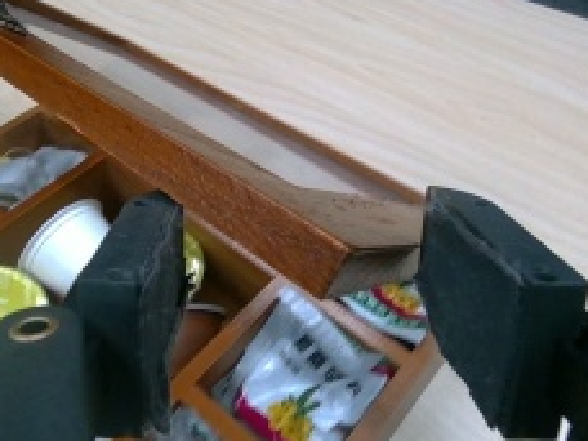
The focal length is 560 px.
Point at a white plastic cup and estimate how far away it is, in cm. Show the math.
Pixel: (63, 246)
Endpoints: (39, 280), (94, 199)
Apparent span = sqrt((94 - 39)**2 + (280 - 199)**2) = 98 px
Real span ~ 4.7 cm
Distance = focal length * real span / apparent span = 560 * 4.7 / 98 = 26.9 cm
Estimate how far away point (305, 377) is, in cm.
22.0
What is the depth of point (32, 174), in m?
0.30
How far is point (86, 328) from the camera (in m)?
0.07
